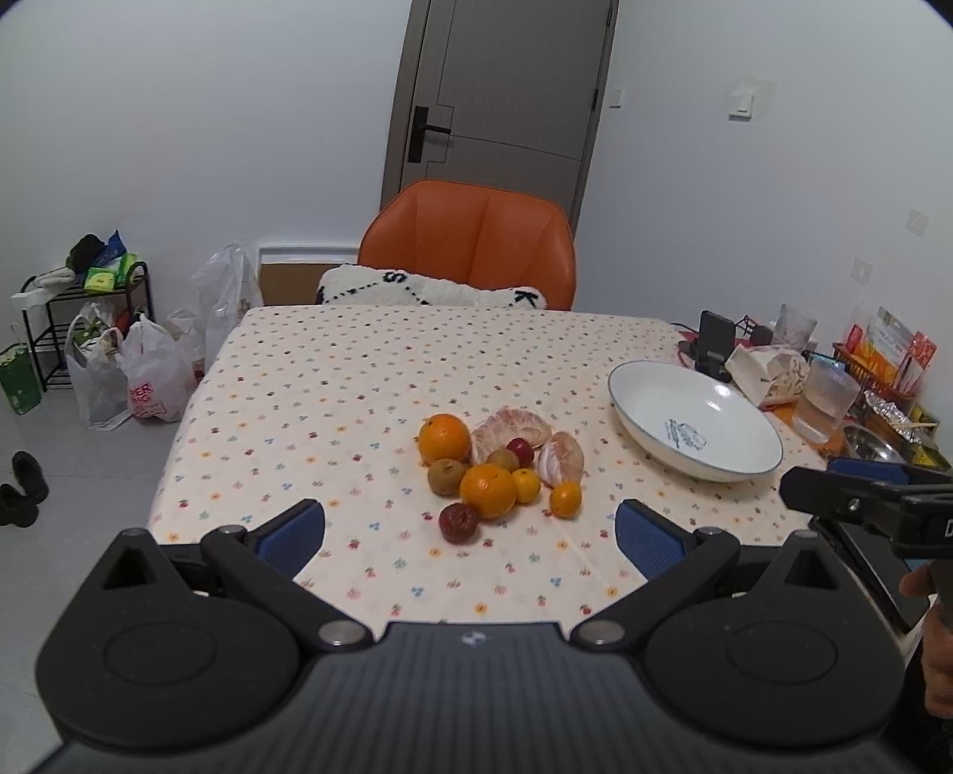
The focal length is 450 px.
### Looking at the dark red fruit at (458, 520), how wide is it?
About 3 centimetres.

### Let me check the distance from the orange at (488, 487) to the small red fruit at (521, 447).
7 centimetres

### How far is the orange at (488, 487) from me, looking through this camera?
Around 30 centimetres.

